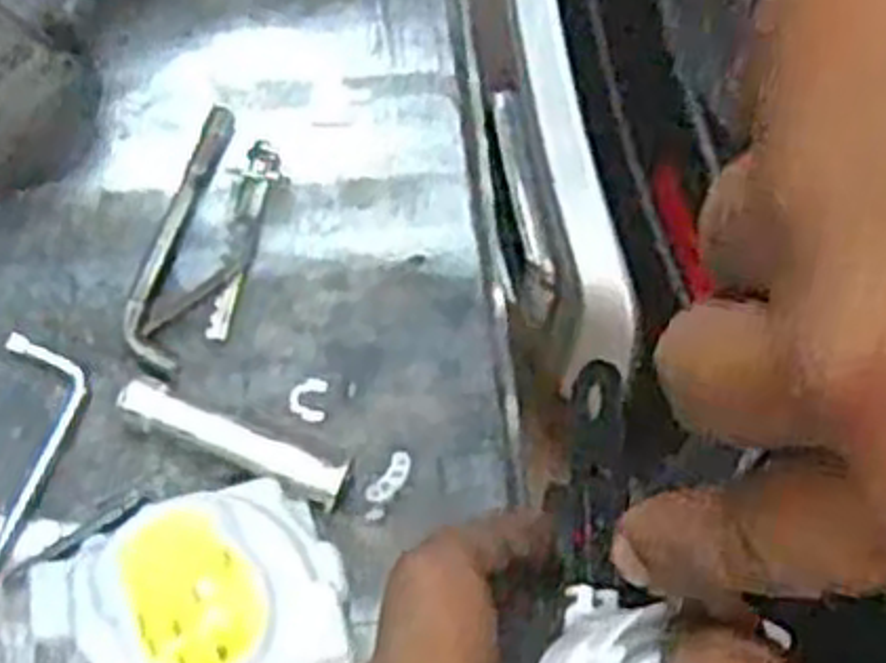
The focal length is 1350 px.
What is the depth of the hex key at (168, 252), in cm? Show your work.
Endpoints: (213, 107), (148, 375)
Actual span ≈ 11.4 cm
Apparent span = √((213 − 148)² + (375 − 107)²) = 276 px
Depth = focal length × actual span ÷ apparent span = 1350 × 11.4 ÷ 276 = 55.8 cm
